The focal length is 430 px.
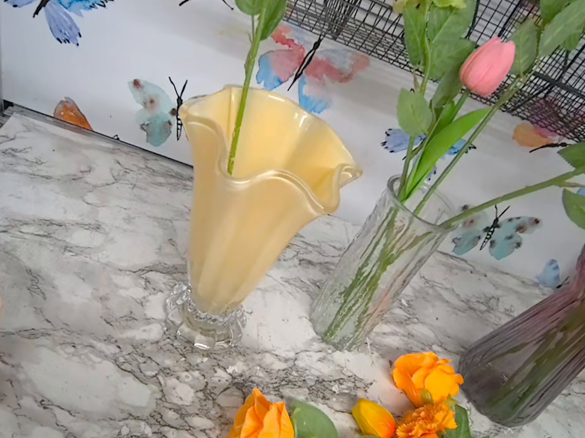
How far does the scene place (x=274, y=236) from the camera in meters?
0.34

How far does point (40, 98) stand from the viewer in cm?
60.9

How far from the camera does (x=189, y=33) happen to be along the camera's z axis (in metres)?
0.57

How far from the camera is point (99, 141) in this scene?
1.990ft

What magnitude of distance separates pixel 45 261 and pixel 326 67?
421 mm

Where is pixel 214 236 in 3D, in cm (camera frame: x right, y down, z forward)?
(-6.4, 1.4, 34.3)

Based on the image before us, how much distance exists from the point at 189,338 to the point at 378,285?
203mm

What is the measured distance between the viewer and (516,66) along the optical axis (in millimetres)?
416

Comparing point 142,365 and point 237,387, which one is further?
point 237,387

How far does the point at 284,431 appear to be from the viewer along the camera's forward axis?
1.205ft

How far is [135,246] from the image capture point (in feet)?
1.63

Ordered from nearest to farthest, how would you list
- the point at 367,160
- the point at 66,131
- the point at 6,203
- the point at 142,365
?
the point at 142,365 < the point at 6,203 < the point at 66,131 < the point at 367,160

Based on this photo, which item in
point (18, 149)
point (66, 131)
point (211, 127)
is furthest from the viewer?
point (66, 131)

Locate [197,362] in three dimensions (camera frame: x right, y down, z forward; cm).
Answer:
(-9.7, 13.7, 42.4)

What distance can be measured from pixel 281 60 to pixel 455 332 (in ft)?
1.40

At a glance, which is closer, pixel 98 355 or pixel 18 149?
pixel 98 355

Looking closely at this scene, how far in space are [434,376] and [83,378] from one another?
1.172 feet

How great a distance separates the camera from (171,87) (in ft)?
2.00

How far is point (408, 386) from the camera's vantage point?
493mm

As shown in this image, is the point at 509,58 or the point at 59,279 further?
the point at 59,279

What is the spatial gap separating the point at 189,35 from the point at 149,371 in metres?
0.40

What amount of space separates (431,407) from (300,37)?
1.457 feet

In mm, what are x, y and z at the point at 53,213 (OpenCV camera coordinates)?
(-277, -5, 481)
